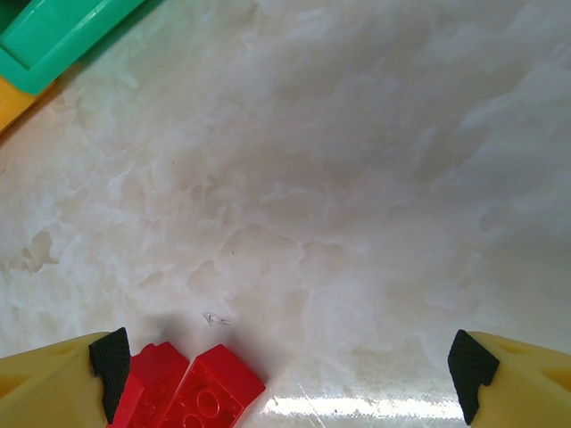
The up/down move of the end effector in its own frame that lines it up with the long lime green lego is 7.9 centimeters up.
Projected onto the approach axis, the distance from the fingertips to the long lime green lego comes to 13.4 centimeters.
In this image, the long lime green lego sits on the gripper's left.
